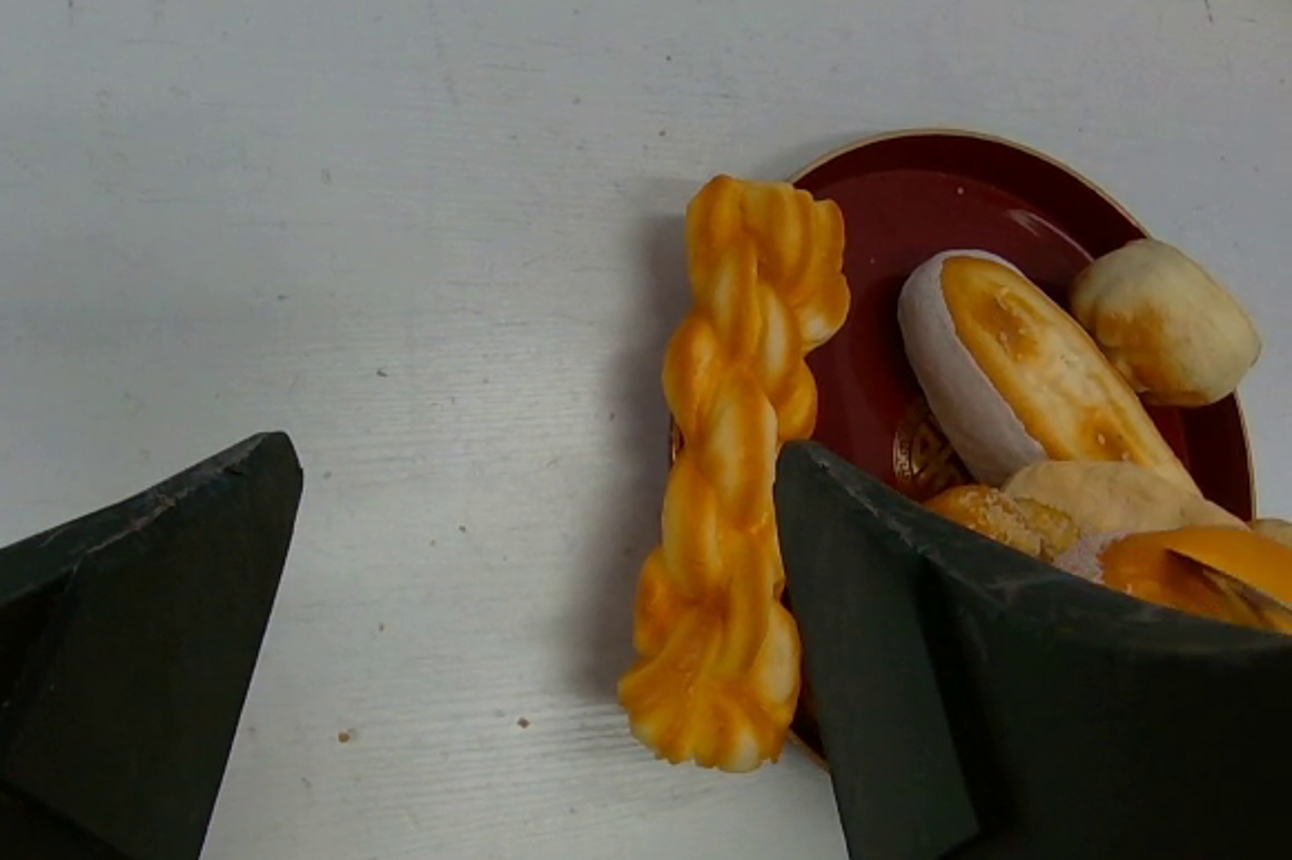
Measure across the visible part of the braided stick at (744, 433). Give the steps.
Actual span ≈ 21.3 cm
Endpoints: (698, 763), (779, 185)
Apparent span = √((779 - 698)² + (763 - 185)²) = 584 px
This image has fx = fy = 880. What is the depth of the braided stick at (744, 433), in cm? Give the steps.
Depth = focal length × actual span / apparent span = 880 × 21.3 / 584 = 32.1 cm
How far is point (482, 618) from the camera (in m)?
0.334
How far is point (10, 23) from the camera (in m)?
0.322
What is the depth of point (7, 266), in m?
0.309
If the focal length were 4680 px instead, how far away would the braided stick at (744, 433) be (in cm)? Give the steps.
Depth = focal length × actual span / apparent span = 4680 × 21.3 / 584 = 170.7 cm
